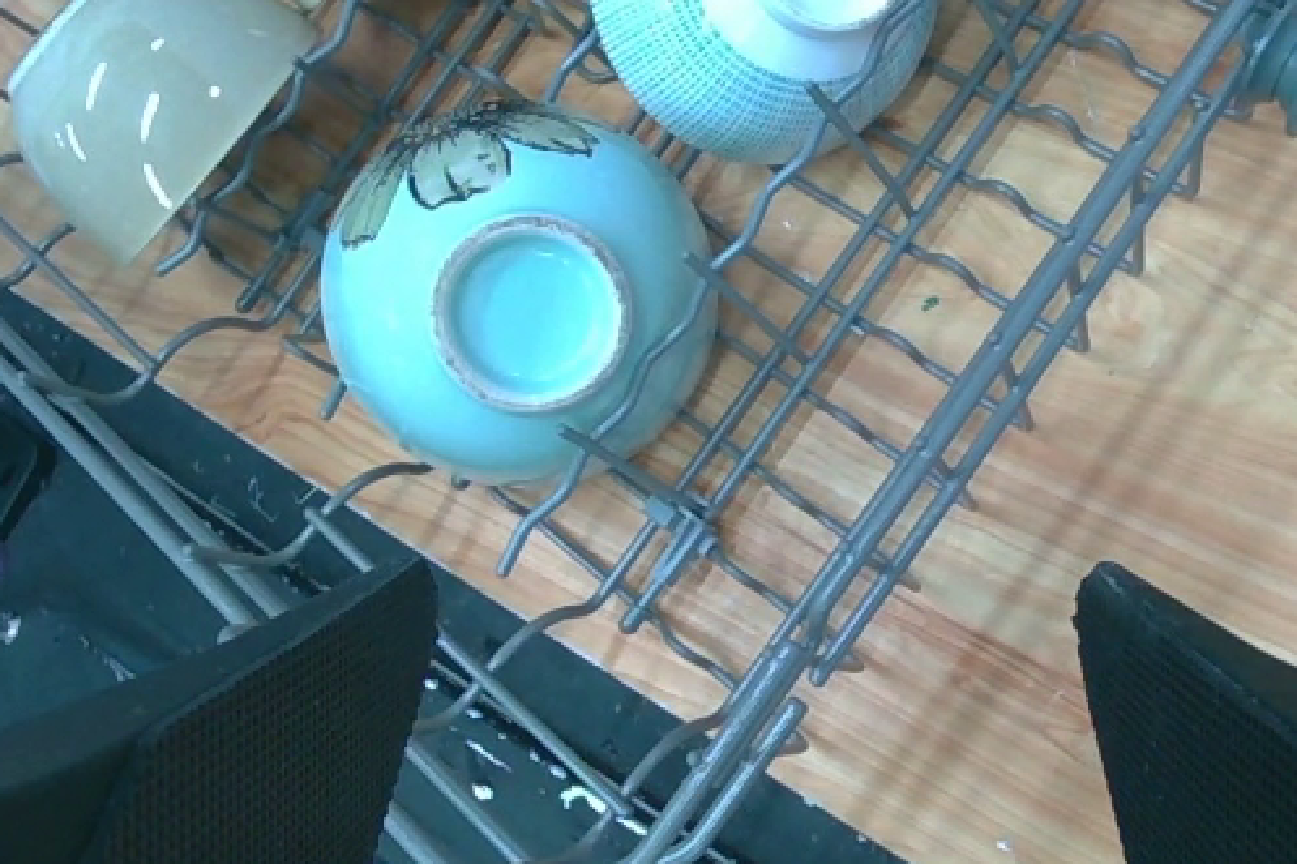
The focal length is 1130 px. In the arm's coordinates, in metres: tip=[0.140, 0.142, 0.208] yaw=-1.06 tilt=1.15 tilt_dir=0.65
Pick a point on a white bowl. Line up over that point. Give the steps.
White bowl: pixel (157, 63)
Going straight down, the gripper lands at: (975, 668)
Offset right in the image: about -0.249 m
Offset up in the image: about 0.196 m
Image right, in the arm's axes = (cos(yaw), sin(yaw)) = (cos(-1.06), sin(-1.06)) = (0.489, -0.872)
Image up, in the arm's axes = (-sin(yaw), cos(yaw)) = (0.872, 0.489)
Move = offset right * image right + offset up * image up = -0.249 * (0.489, -0.872) + 0.196 * (0.872, 0.489) = (0.049, 0.313) m
Goal = tip + move = (0.140, 0.142) + (0.049, 0.313) = (0.189, 0.455) m
Length of the move = sqrt(0.049^2 + 0.313^2) = 0.317 m
Lined up before moving (within 0.02 m)? 0.317 >= 0.02, so no
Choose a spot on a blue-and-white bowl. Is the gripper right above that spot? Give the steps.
Blue-and-white bowl: pixel (510, 285)
Going straight down, the gripper lands at: (975, 668)
Offset right in the image: about -0.104 m
Offset up in the image: about 0.096 m
Image right, in the arm's axes = (cos(yaw), sin(yaw)) = (cos(-1.06), sin(-1.06)) = (0.489, -0.872)
Image up, in the arm's axes = (-sin(yaw), cos(yaw)) = (0.872, 0.489)
Move = offset right * image right + offset up * image up = -0.104 * (0.489, -0.872) + 0.096 * (0.872, 0.489) = (0.033, 0.138) m
Goal = tip + move = (0.140, 0.142) + (0.033, 0.138) = (0.173, 0.280) m
Length of the move = sqrt(0.033^2 + 0.138^2) = 0.142 m
Lined up (within 0.02 m)? 0.142 >= 0.02, so no
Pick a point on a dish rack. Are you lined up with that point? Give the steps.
Dish rack: pixel (257, 233)
Going straight down, the gripper lands at: (975, 668)
Offset right in the image: about -0.272 m
Offset up in the image: about 0.172 m
Image right, in the arm's axes = (cos(yaw), sin(yaw)) = (cos(-1.06), sin(-1.06)) = (0.489, -0.872)
Image up, in the arm's axes = (-sin(yaw), cos(yaw)) = (0.872, 0.489)
Move = offset right * image right + offset up * image up = -0.272 * (0.489, -0.872) + 0.172 * (0.872, 0.489) = (0.017, 0.321) m
Goal = tip + move = (0.140, 0.142) + (0.017, 0.321) = (0.157, 0.463) m
Length of the move = sqrt(0.017^2 + 0.321^2) = 0.321 m
Lined up (within 0.02 m)? 0.321 >= 0.02, so no
